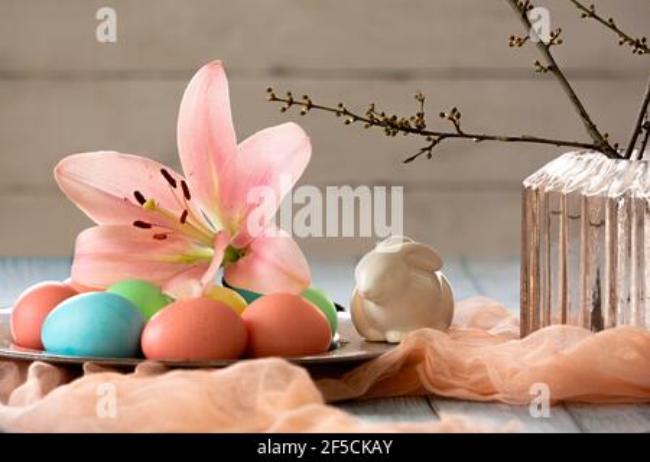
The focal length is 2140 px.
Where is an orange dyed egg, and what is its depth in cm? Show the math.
Location: (194, 332)
Opposite edges: (142, 334), (244, 329)
Apparent size = sqrt((244 - 142)^2 + (334 - 329)^2) = 102 px
Actual size: about 5.5 cm
Distance from the camera = focal length * actual size / apparent size = 2140 * 5.5 / 102 = 115.4 cm
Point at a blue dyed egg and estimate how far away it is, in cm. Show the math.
Location: (94, 327)
Opposite edges: (42, 328), (143, 325)
Apparent size = sqrt((143 - 42)^2 + (328 - 325)^2) = 101 px
Actual size: about 5.5 cm
Distance from the camera = focal length * actual size / apparent size = 2140 * 5.5 / 101 = 116.5 cm
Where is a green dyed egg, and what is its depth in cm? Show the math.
Location: (142, 296)
Opposite edges: (113, 285), (166, 305)
Apparent size = sqrt((166 - 113)^2 + (305 - 285)^2) = 57 px
Actual size: about 3.2 cm
Distance from the camera = focal length * actual size / apparent size = 2140 * 3.2 / 57 = 120.1 cm
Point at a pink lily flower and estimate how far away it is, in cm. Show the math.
Location: (191, 205)
Opposite edges: (78, 237), (301, 173)
Apparent size = sqrt((301 - 78)^2 + (237 - 173)^2) = 232 px
Actual size: about 13.4 cm
Distance from the camera = focal length * actual size / apparent size = 2140 * 13.4 / 232 = 123.6 cm
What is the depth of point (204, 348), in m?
1.137
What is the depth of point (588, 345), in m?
1.153
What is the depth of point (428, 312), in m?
1.262
